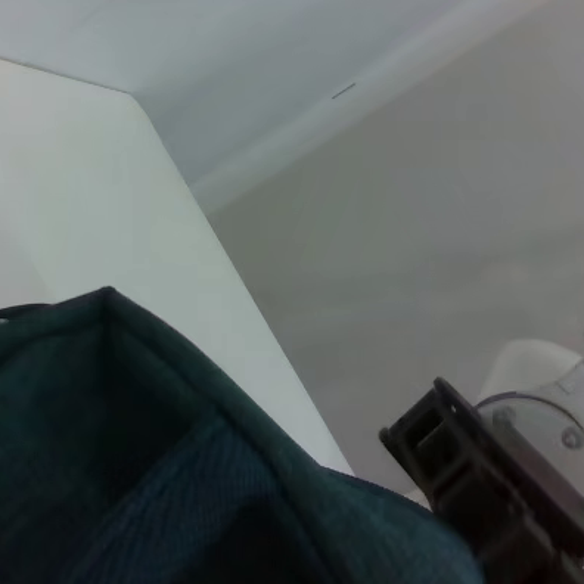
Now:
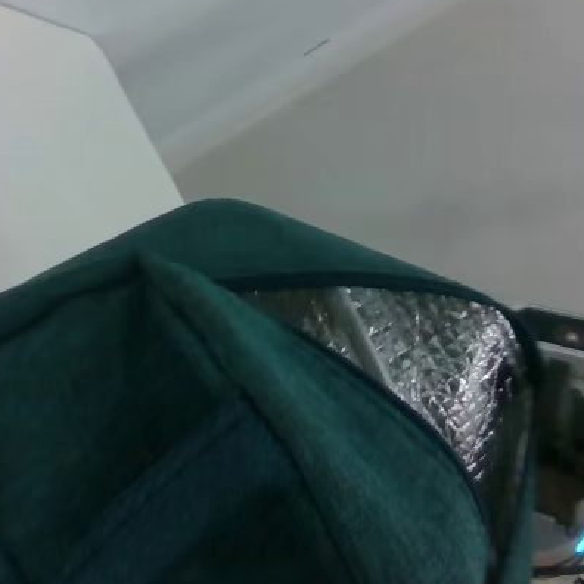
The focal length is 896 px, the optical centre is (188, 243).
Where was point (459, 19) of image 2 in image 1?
[476, 59]
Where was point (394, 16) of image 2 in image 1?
[413, 59]
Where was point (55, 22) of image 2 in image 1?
[98, 83]
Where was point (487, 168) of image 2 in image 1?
[510, 199]
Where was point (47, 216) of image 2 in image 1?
[96, 255]
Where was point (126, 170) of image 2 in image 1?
[164, 212]
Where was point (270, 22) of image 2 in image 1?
[294, 71]
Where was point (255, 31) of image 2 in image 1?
[280, 80]
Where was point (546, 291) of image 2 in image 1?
[574, 315]
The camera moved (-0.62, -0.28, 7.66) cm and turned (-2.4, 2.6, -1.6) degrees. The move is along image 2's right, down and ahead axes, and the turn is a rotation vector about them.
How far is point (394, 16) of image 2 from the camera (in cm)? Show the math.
Same point in image 1: (413, 59)
Lens distortion: small
With the camera's turn undone = (413, 59) rotated by (2.4, -2.6, 1.6) degrees = (378, 27)
Disparity in x = 378 - 394 = -16 px
Pixels from centre = 378 - 188 = 190 px
Depth = (focal length * move right - pixels from centre * move ahead) / disparity = (896 * (-0.62) - 190 * 7.66) / (-16) = (-555.52 - 1455.4) / (-16) = -2010.92 / (-16) = 125.7 cm
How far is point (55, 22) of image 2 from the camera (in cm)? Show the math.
Same point in image 1: (98, 83)
Lens distortion: small
With the camera's turn undone = (98, 83) rotated by (2.4, -2.6, 1.6) degrees = (61, 40)
Disparity in y = 40 - 22 = 18 px
Pixels from centre = 40 - 243 = -203 px
Depth = (focal length * move down - pixels from centre * move ahead) / disparity = (896 * (-0.28) - (-203) * 7.66) / 18 = (-250.88 - (-1554.98)) / 18 = 1304.1 / 18 = 72.4 cm
